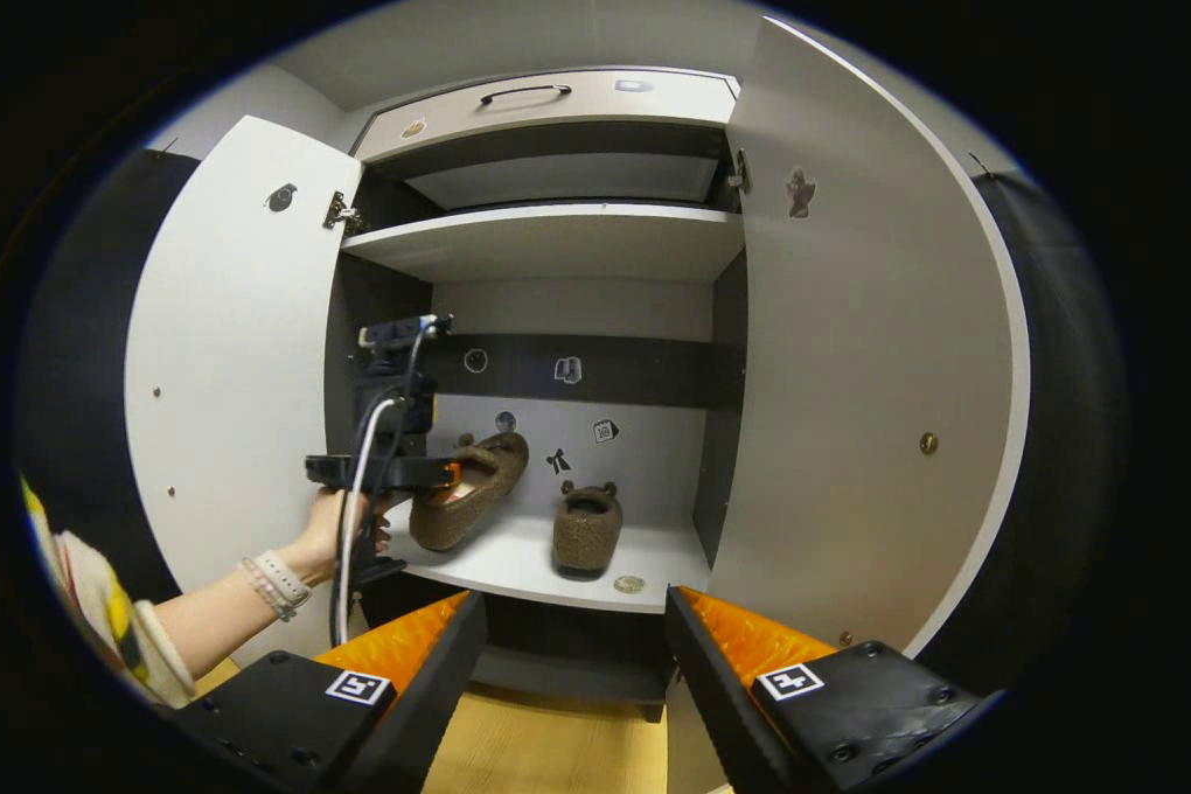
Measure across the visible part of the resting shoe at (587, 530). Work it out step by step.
True span ~ 8.2 cm
Opposite edges: (552, 530), (620, 530)
Span in pixels = 620 - 552 = 68 px
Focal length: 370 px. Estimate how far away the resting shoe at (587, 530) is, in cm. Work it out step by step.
Depth = focal length * true span / span in pixels = 370 * 8.2 / 68 = 44.6 cm
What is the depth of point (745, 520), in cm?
28.0
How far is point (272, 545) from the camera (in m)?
0.300
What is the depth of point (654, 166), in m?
0.426
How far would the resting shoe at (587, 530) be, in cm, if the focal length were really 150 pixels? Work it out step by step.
Depth = focal length * true span / span in pixels = 150 * 8.2 / 68 = 18.1 cm
